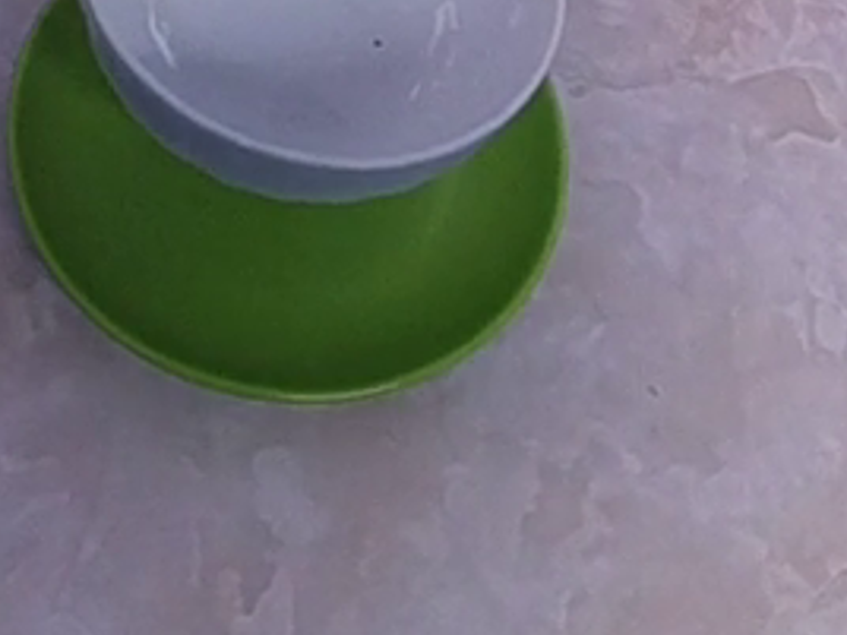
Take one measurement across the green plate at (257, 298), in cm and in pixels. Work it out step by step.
Actual size ≈ 13.9 cm
Opposite edges: (15, 163), (541, 271)
Apparent size = √((541 − 15)² + (271 − 163)²) = 537 px
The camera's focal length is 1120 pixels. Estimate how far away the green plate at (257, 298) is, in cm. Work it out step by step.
Depth = focal length × actual size / apparent size = 1120 × 13.9 / 537 = 29.0 cm
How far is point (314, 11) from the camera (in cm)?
29.3
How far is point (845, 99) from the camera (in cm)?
37.4
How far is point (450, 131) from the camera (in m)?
0.251
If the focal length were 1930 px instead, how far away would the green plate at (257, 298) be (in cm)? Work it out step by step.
Depth = focal length × actual size / apparent size = 1930 × 13.9 / 537 = 50.0 cm
